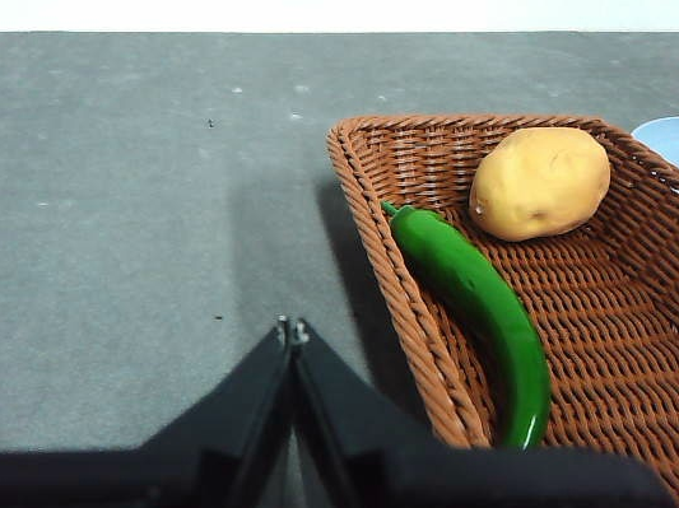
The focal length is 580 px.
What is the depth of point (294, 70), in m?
0.61
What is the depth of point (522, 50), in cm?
70.4
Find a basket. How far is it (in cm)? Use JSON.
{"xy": [604, 287], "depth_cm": 31.7}
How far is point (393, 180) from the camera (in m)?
0.37
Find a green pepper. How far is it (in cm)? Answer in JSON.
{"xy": [451, 265], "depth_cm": 28.3}
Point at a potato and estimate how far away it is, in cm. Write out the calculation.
Location: (542, 182)
Endpoints: (473, 184), (608, 184)
Span in pixels = 608 - 473 = 135 px
Physical span ≈ 7.7 cm
Distance = focal length × physical span / span in pixels = 580 × 7.7 / 135 = 33.1 cm
